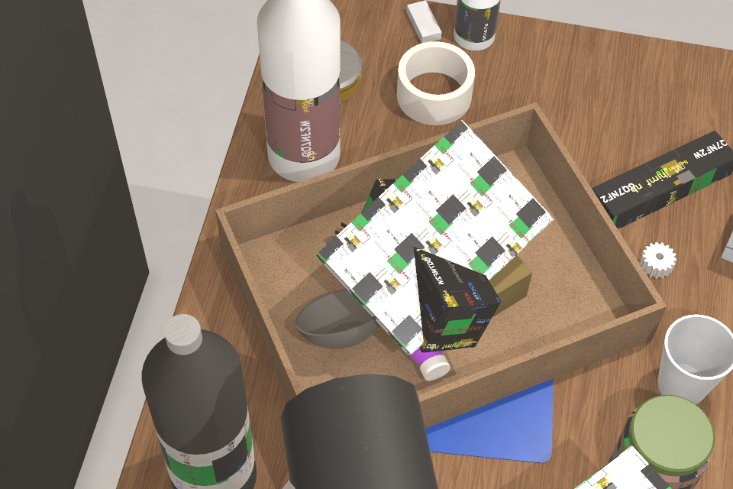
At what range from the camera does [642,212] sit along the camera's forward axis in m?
1.472

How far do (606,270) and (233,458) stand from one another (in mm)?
499

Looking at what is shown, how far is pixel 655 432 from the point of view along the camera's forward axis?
118.6cm

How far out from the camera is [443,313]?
126.1cm

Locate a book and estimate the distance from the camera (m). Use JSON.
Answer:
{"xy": [438, 220], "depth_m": 1.309}

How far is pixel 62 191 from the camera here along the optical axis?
1.885m

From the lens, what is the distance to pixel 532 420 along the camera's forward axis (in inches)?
52.70

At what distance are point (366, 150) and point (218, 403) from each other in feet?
1.730

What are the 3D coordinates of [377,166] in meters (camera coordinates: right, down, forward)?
(0.013, -0.090, 1.437)

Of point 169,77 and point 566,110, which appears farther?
point 169,77

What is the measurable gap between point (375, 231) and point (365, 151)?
24.8cm

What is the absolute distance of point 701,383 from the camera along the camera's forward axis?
1.282 meters

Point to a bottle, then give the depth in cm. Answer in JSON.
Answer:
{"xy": [199, 408], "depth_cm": 107.8}

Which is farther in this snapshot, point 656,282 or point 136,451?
point 656,282

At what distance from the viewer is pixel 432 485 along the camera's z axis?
0.927 metres

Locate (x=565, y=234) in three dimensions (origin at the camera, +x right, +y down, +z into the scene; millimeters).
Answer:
(232, -11, 1465)

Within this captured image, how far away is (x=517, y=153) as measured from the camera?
152.8 centimetres

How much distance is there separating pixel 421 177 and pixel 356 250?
0.102 m

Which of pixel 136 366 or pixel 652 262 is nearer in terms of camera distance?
pixel 652 262
